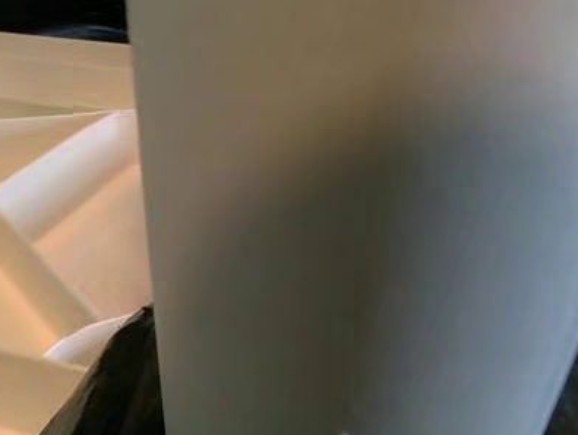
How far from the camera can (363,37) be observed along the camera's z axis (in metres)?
0.045

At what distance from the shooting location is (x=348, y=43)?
1.77 inches

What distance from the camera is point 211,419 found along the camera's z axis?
2.12 inches

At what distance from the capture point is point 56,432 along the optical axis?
2.39 inches

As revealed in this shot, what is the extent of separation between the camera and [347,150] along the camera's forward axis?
48 millimetres

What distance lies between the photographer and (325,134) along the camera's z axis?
4.8 cm

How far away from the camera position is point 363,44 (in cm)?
4.5

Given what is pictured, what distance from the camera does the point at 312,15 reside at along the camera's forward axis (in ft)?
0.147
